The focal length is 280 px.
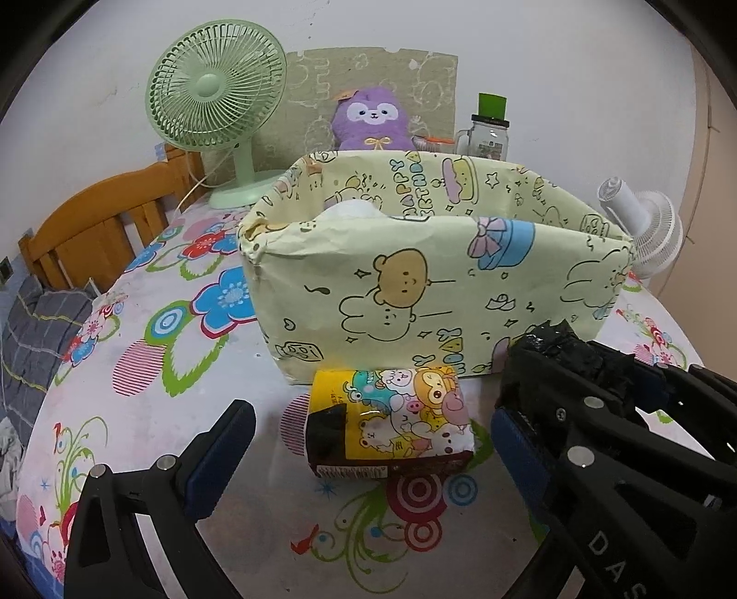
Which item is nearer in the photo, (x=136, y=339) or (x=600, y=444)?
(x=600, y=444)

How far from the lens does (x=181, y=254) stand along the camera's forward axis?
11.36 inches

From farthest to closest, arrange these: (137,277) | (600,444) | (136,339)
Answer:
1. (137,277)
2. (136,339)
3. (600,444)

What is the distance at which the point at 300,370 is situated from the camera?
0.141m

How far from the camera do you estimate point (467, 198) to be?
0.218m

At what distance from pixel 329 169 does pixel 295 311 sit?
6.01 inches

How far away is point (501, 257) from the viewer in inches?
3.84

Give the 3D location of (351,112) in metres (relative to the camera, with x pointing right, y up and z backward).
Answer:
(-0.035, 0.366, -0.397)

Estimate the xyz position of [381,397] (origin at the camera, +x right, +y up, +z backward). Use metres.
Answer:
(0.005, -0.034, -0.124)

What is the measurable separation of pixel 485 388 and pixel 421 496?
0.072m

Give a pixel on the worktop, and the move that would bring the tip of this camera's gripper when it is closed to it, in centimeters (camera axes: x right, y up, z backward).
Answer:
(184, 368), offset (-12.9, 0.2, -3.4)

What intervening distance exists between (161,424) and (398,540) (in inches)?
5.88

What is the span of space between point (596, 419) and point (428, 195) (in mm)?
210

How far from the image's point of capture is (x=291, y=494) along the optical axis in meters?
0.112

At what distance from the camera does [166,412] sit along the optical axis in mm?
139

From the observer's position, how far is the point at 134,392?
0.479ft

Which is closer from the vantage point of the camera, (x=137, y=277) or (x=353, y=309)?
(x=353, y=309)

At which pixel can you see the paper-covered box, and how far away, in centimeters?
[437,285], 10.3 centimeters

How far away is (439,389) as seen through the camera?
0.128m
